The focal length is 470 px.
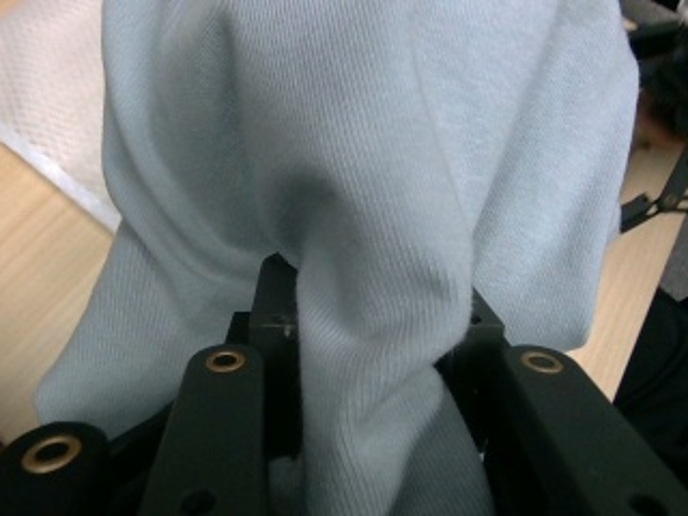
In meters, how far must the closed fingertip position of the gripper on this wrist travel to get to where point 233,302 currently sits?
0.040

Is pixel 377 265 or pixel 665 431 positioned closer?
pixel 377 265

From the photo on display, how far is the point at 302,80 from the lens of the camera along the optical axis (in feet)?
0.257

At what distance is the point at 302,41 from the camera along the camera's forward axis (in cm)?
7.8

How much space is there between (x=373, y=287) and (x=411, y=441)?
0.025m

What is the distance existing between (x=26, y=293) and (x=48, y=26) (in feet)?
0.665

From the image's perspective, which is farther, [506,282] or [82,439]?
[506,282]

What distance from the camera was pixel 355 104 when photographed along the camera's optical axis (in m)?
0.077

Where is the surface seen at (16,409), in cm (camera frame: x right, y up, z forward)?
(-18.0, -8.3, 24.4)

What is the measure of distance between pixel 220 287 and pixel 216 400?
0.073m

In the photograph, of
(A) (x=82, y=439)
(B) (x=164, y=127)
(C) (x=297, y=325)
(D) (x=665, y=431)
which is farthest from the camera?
(D) (x=665, y=431)

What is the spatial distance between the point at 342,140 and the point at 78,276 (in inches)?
10.09

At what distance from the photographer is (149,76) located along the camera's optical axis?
0.364 ft

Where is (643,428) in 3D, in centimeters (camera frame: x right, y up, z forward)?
(24.2, -13.8, 39.1)

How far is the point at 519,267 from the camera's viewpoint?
12.8 cm

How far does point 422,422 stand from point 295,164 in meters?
0.047

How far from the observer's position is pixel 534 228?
127 mm

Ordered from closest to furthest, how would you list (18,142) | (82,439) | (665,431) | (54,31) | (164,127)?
(82,439) → (164,127) → (18,142) → (54,31) → (665,431)

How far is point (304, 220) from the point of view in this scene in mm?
87

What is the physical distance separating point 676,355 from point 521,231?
39.3 cm

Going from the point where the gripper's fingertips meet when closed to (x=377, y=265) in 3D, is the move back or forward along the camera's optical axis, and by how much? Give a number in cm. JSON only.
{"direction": "back", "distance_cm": 3.9}

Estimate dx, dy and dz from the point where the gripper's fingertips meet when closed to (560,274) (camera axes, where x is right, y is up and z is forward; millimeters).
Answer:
(58, 3, 19)

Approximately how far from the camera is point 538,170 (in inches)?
4.93

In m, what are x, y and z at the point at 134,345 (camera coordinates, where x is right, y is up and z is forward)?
(-0.056, -0.023, 0.121)

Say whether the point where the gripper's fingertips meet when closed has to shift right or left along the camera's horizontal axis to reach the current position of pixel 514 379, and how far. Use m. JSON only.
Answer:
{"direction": "right", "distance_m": 0.023}

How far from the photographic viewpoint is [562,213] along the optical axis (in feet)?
0.425

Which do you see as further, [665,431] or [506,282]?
[665,431]
